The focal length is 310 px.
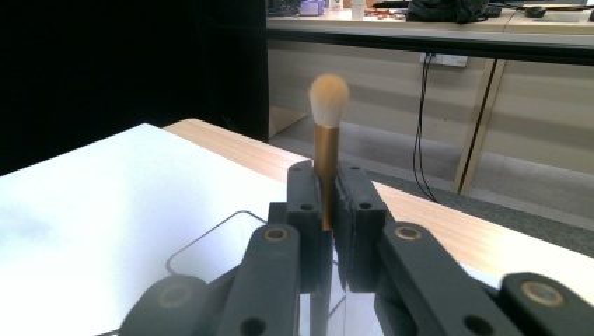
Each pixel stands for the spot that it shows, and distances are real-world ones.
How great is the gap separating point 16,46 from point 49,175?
2.841 ft

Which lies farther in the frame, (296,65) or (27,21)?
(296,65)

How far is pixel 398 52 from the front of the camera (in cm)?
130.2

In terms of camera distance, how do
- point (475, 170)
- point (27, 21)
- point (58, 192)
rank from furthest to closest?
point (475, 170), point (27, 21), point (58, 192)

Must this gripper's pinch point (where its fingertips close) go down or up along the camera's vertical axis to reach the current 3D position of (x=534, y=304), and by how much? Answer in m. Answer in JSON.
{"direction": "down", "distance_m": 0.016}

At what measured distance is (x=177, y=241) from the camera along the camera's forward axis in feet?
1.072

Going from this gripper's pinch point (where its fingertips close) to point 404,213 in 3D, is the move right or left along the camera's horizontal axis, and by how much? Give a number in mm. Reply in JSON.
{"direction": "right", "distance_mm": 123}

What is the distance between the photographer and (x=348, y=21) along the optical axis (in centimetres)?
135.5

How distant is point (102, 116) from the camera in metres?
1.262

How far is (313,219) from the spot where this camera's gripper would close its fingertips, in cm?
3.7

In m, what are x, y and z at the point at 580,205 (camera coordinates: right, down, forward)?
(1.125, 0.150, 1.197)

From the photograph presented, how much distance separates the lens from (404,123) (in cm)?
143.6

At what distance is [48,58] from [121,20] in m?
0.313

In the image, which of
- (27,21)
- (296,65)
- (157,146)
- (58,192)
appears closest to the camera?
(58,192)

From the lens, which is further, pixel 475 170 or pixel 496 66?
pixel 475 170

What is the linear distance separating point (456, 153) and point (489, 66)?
40.0 cm

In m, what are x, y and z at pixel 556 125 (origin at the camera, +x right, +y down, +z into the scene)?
(0.938, -0.152, 1.088)

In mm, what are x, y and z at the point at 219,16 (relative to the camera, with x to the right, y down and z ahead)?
(-346, -679, 1359)

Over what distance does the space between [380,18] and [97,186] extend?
1.333m

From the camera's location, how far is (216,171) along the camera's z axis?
1.459 ft

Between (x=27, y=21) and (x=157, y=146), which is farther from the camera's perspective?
(x=27, y=21)

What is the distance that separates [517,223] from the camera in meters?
1.249

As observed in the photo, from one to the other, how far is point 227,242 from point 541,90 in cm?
130.3

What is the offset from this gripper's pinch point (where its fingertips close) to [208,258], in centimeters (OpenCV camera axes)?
(-6.2, 4.9, 7.2)

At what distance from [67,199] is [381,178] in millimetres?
1403

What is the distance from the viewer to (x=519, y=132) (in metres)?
1.172

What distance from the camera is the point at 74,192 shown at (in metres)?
0.417
